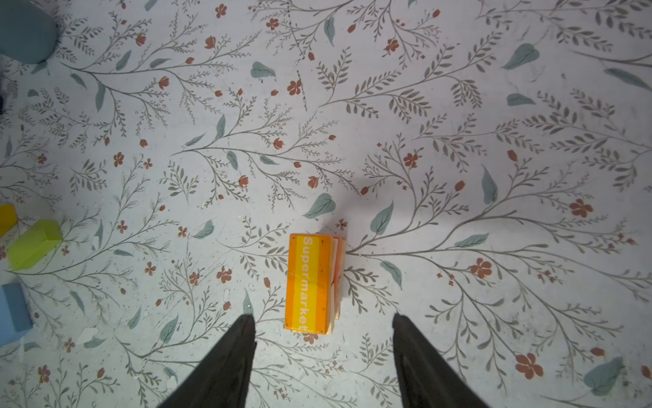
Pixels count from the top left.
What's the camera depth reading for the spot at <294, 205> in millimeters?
234 millimeters
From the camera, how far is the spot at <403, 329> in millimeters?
84 millimeters
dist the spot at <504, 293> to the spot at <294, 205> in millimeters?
198 millimeters
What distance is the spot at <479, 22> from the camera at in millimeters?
220 millimeters
